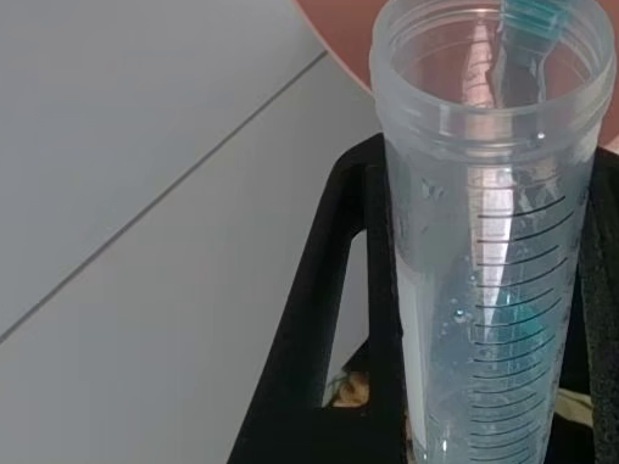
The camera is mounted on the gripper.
> Let me know the depth of the spot at pixel (x=345, y=418). Give it in mm. A rough figure will do.
approximately 80 mm
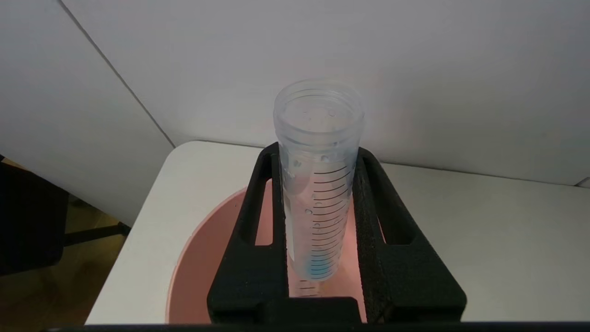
> Let me know the depth of the spot at pixel (x=531, y=24). Give it in mm. A rough figure will do.
approximately 151 mm
